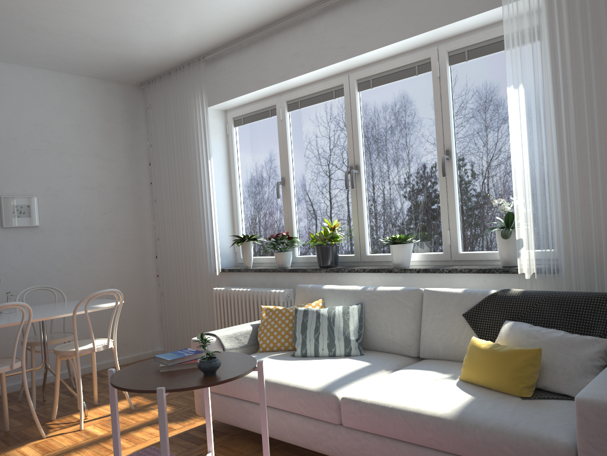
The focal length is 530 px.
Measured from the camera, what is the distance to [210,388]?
10.6 feet

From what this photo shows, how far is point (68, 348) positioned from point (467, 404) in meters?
2.80

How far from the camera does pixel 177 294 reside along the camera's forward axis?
5.28 metres

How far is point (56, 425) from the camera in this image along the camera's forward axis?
12.0 ft

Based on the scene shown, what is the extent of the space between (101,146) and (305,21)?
8.28ft

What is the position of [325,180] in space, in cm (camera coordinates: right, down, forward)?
(18, -46, 433)

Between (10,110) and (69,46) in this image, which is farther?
(10,110)

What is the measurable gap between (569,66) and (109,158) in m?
4.27

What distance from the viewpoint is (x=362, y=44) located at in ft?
12.1

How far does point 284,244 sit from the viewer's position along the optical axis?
440cm

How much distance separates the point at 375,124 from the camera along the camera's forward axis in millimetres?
3968

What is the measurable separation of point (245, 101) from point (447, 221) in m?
2.25

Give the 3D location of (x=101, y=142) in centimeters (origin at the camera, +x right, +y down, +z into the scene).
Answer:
(-204, -95, 531)

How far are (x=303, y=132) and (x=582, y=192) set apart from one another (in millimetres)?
2368

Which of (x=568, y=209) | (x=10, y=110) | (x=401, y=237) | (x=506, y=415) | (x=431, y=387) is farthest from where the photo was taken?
(x=10, y=110)

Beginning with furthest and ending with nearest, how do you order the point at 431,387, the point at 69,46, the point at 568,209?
the point at 69,46 > the point at 568,209 > the point at 431,387

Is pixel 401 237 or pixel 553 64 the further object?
pixel 401 237

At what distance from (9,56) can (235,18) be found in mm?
2062

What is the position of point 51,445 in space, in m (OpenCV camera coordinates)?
(-1.57, 1.30, 3.29)

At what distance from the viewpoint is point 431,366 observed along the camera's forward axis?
2.82m

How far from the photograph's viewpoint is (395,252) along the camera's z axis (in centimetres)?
362

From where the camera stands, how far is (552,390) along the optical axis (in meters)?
2.25

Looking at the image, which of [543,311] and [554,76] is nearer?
[543,311]
